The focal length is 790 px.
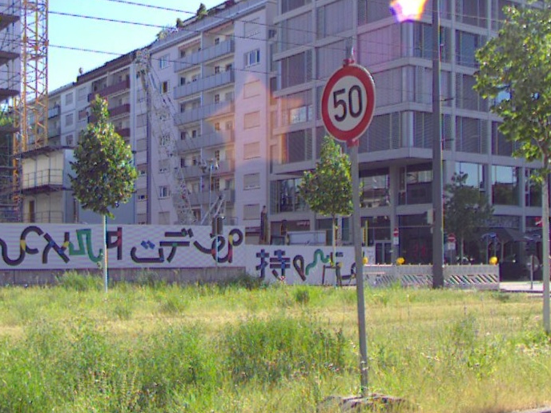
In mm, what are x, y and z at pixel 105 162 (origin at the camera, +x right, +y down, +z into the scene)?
(-5505, -1388, 24917)

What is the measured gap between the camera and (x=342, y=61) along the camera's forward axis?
6674 mm

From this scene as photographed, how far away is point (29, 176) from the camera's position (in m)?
58.1

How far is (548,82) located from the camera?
1349cm

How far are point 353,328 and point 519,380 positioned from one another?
21.6ft

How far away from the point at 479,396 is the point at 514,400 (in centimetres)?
36

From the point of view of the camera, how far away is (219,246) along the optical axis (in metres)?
39.9

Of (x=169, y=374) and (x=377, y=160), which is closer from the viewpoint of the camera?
(x=169, y=374)

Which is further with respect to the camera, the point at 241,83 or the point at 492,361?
the point at 241,83

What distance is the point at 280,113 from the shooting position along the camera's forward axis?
68.2 m

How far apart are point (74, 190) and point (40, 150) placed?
113 feet

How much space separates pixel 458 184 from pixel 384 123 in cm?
740

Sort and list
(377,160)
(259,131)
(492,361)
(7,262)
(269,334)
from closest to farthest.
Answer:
(492,361) → (269,334) → (7,262) → (377,160) → (259,131)

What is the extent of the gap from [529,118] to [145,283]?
588 inches

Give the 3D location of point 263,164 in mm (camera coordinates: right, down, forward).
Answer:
(-1372, -3802, 76143)

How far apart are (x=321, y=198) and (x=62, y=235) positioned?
12184 mm

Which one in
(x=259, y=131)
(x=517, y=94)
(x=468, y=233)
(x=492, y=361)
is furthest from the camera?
(x=259, y=131)

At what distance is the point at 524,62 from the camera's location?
13803mm

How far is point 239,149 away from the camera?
262 feet

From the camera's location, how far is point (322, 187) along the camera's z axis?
30432 mm

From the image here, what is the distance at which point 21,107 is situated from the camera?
6271cm

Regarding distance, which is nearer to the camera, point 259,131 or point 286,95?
point 286,95

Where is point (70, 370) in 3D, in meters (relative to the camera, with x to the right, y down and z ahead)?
(-1.75, 1.34, 6.51)
